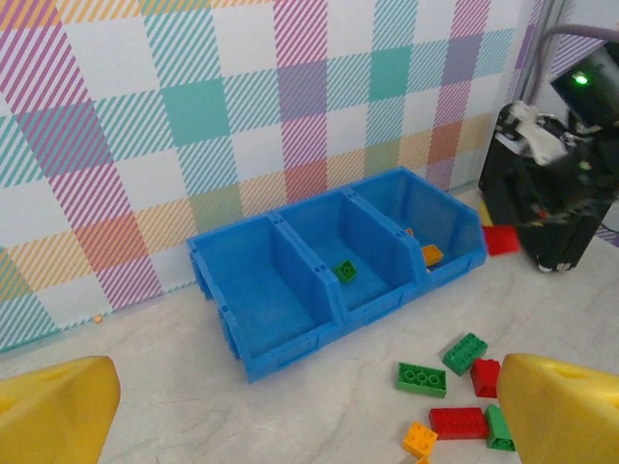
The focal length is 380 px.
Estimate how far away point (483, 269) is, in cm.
70.3
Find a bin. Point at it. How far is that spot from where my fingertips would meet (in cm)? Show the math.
Where the fingertips would meet: at (307, 377), depth ≈ 9.3 cm
Bin: at (291, 348), depth ≈ 51.7 cm
Forward = object depth - fingertip depth = 51.7 - 9.3 = 42.4 cm
Right of the fingertips ≈ -1.8 cm
Down from the fingertips ≈ 12.2 cm
Distance = sqrt(forward^2 + right^2 + down^2) = sqrt(42.4^2 + (-1.8)^2 + 12.2^2) = 44.2 cm
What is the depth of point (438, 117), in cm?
79.5
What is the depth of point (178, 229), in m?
0.646
